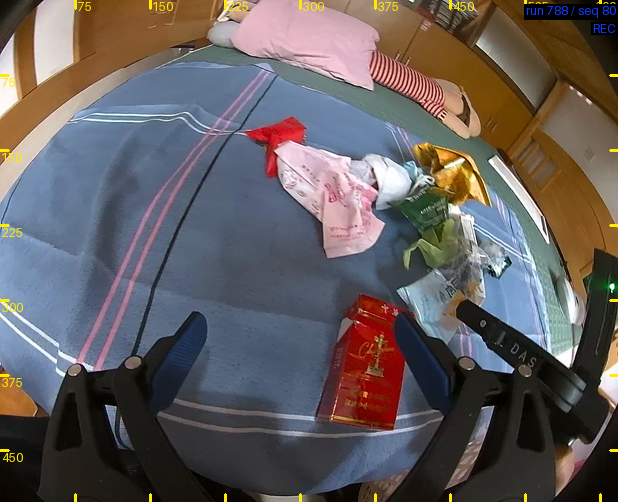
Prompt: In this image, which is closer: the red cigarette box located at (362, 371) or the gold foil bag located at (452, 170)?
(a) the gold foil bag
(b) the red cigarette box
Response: (b) the red cigarette box

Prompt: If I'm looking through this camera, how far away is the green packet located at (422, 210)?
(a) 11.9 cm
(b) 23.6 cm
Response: (b) 23.6 cm

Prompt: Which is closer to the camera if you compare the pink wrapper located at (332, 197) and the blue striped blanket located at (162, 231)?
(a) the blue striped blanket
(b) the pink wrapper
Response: (a) the blue striped blanket

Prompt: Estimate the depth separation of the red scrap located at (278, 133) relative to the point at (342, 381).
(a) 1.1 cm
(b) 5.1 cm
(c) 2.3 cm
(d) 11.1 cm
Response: (d) 11.1 cm

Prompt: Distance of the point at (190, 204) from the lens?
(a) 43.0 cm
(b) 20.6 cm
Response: (b) 20.6 cm

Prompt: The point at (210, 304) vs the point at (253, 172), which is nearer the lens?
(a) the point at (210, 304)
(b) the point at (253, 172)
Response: (a) the point at (210, 304)

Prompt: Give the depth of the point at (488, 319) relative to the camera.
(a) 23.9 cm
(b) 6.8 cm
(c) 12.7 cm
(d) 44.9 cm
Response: (c) 12.7 cm

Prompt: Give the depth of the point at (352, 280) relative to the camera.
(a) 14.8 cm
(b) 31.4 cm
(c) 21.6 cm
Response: (c) 21.6 cm

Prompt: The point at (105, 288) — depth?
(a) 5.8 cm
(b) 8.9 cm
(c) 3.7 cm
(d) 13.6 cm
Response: (d) 13.6 cm

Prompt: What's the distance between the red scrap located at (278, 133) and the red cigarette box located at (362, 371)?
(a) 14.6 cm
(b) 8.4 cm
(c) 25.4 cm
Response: (c) 25.4 cm

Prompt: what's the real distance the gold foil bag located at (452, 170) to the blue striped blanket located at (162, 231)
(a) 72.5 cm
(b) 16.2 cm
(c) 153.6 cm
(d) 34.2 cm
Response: (d) 34.2 cm

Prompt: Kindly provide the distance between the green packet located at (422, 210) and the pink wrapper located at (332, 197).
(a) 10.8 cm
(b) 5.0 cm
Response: (a) 10.8 cm

